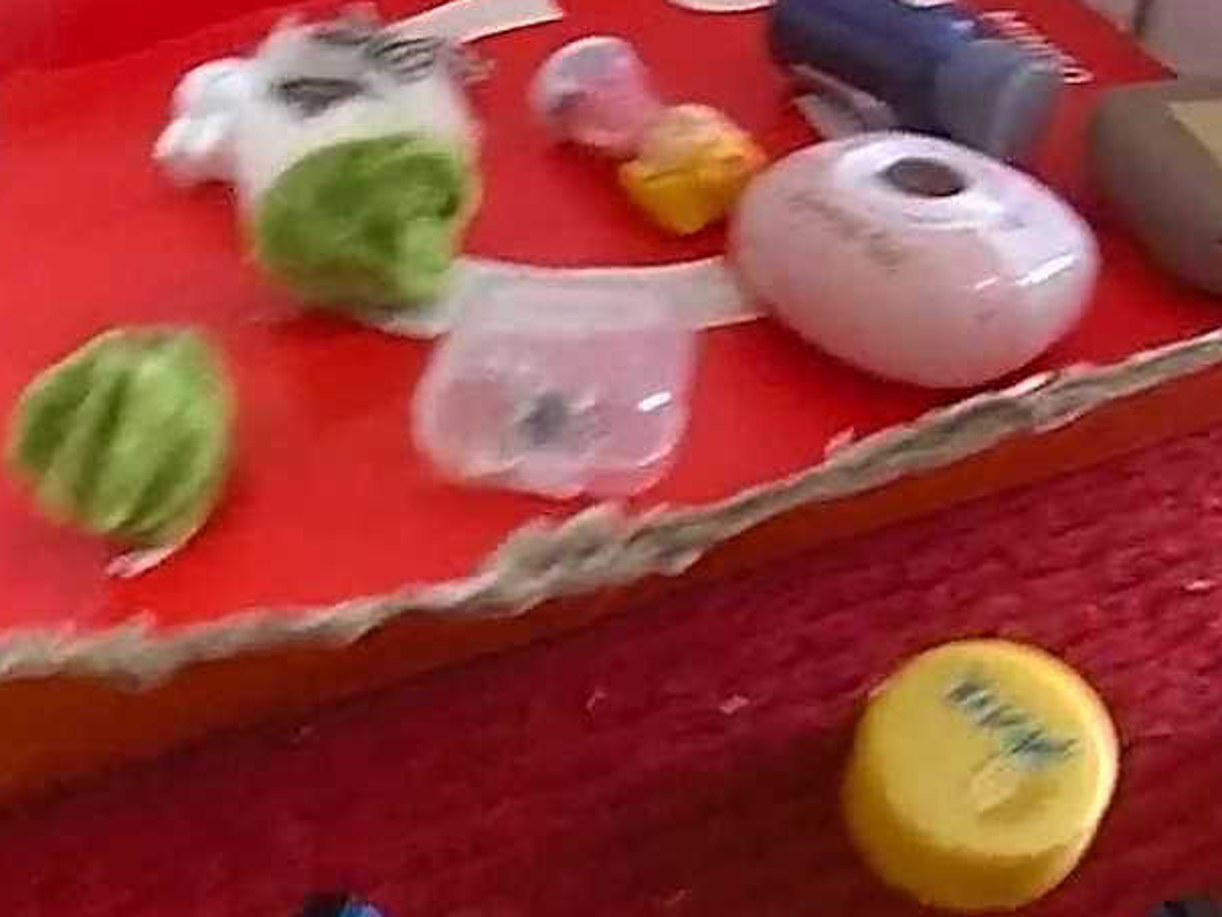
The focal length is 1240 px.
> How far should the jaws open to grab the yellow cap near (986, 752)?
about 2.9 cm
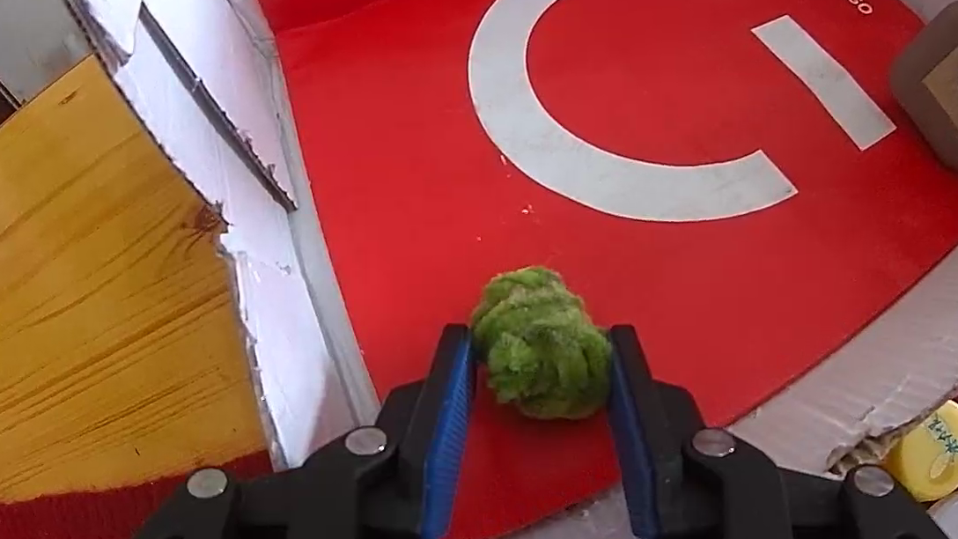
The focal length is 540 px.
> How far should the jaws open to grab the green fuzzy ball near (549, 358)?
about 2.4 cm
